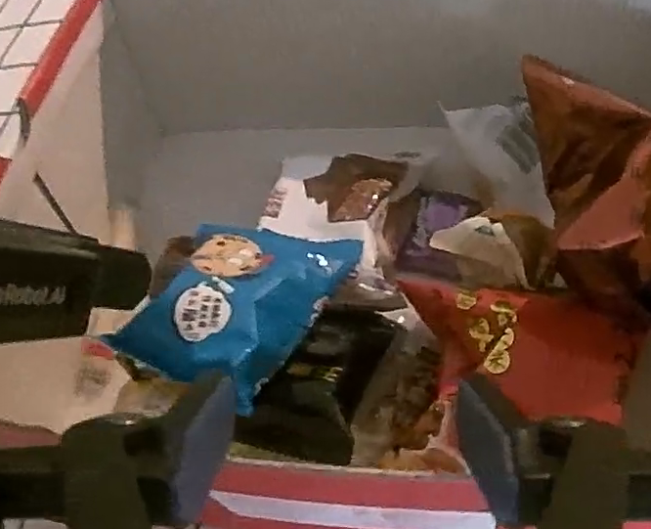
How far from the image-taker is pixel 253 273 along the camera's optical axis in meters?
0.243

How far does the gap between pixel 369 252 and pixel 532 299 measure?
0.071m

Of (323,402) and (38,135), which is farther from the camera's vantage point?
(38,135)

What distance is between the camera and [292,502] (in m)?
0.184

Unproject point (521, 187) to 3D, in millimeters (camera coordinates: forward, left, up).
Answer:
(289, -80, 31)

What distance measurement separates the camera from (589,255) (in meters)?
0.193

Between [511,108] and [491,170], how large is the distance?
0.030 meters

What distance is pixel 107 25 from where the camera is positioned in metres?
0.308

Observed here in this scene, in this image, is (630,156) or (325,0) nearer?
(630,156)

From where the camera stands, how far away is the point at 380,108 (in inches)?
13.48

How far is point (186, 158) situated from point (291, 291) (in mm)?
147

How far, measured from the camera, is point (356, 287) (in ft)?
0.868

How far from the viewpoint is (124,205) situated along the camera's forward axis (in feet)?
1.101

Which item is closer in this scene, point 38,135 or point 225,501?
point 225,501

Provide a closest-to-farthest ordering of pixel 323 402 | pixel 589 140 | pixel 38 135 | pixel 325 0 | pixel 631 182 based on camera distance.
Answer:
pixel 631 182 → pixel 589 140 → pixel 323 402 → pixel 38 135 → pixel 325 0

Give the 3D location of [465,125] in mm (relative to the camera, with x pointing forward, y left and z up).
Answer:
(294, -58, 57)

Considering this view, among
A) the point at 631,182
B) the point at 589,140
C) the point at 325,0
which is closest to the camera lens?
the point at 631,182

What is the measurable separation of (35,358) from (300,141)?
16.8cm

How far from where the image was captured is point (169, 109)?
361mm

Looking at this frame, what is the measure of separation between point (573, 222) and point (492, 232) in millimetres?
39

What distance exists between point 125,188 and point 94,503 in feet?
0.907

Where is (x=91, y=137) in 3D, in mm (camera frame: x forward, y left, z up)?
(302, 102, 54)

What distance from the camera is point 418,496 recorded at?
16.1 cm
